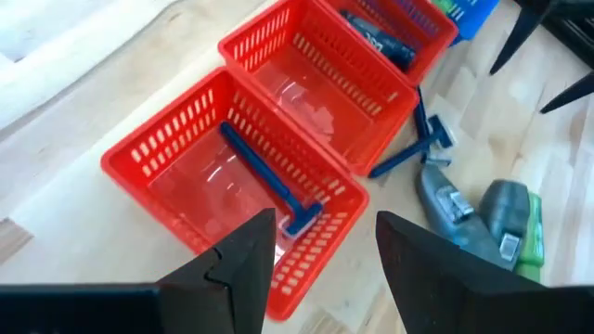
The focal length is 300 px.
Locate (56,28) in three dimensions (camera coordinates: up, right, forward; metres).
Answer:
(0.128, -0.219, 0.268)

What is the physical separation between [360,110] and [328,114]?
0.039 meters

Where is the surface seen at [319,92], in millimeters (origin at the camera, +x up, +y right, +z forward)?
(85, 22, 329)

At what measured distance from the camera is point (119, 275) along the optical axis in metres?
0.224

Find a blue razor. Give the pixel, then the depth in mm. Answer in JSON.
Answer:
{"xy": [269, 181], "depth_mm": 270}

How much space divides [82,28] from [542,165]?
0.565 metres

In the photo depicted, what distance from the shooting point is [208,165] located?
0.872 ft

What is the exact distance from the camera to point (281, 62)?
325mm

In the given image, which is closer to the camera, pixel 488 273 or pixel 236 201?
pixel 488 273

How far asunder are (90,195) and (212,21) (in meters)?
0.216

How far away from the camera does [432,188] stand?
312 millimetres

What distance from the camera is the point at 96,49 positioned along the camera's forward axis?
0.898ft

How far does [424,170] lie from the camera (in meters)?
0.327

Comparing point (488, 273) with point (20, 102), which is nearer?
point (488, 273)

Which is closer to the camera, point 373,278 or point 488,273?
point 488,273

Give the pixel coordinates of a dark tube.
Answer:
(377,42)

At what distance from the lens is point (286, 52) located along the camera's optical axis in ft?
1.078

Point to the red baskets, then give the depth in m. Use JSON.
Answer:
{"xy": [232, 181], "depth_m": 0.269}

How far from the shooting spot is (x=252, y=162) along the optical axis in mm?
270

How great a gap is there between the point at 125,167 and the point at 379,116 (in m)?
0.245
